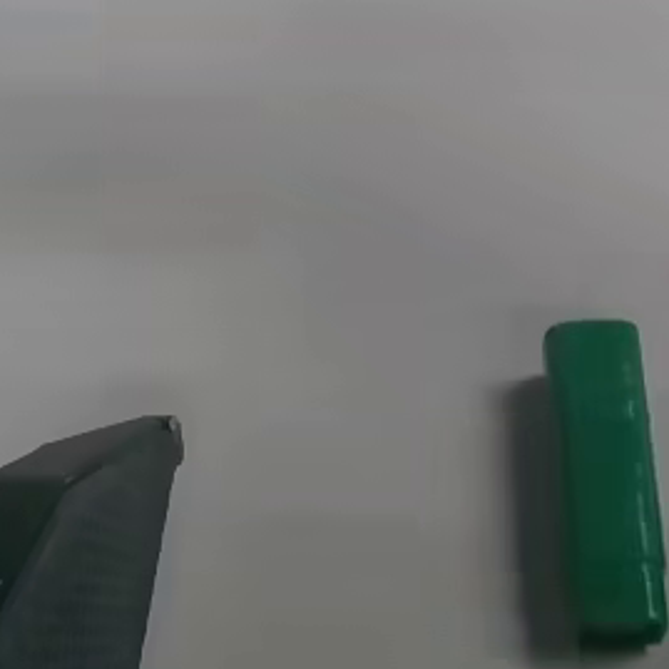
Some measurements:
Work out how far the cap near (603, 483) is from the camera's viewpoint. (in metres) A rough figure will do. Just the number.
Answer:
0.09
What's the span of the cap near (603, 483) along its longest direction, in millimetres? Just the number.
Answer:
32
